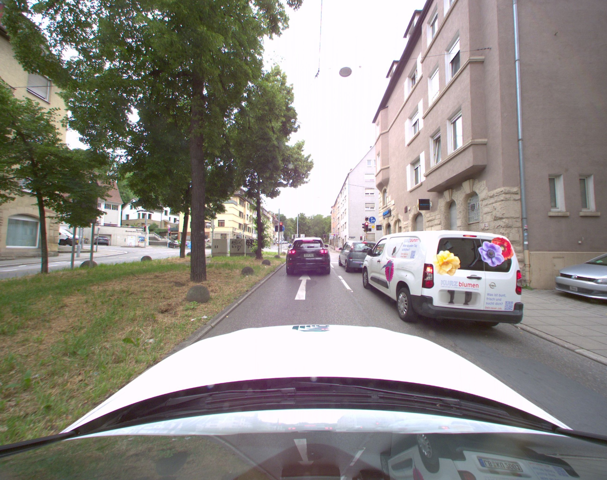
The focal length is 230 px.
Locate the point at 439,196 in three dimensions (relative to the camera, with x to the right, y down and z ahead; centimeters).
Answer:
(692, -217, 1190)

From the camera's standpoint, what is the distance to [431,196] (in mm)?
12771

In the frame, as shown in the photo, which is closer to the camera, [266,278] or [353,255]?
[266,278]

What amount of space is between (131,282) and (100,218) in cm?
304

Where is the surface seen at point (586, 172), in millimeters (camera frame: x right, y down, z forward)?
(9571, -2251, 7788)

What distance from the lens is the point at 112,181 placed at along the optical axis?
6995mm

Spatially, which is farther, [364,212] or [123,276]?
[364,212]

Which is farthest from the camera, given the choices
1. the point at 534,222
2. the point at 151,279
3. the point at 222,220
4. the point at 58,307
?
the point at 222,220

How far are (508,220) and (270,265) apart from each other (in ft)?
33.6

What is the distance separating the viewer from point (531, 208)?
306 inches

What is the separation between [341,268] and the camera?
40.9 feet

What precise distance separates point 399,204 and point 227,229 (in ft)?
139

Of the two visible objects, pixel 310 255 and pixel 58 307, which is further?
pixel 310 255

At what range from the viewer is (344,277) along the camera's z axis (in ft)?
31.2

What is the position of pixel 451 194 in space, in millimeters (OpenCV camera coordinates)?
(6844, -2080, 10803)

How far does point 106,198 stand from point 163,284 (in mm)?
4101

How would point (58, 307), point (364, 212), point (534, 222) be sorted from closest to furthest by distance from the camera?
point (58, 307)
point (534, 222)
point (364, 212)

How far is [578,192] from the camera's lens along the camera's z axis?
7731 millimetres

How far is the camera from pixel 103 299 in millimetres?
4777

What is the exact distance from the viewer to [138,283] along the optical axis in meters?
6.24

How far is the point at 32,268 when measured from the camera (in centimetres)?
1153

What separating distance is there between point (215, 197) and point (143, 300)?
5.06 m

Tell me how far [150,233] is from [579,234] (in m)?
61.3
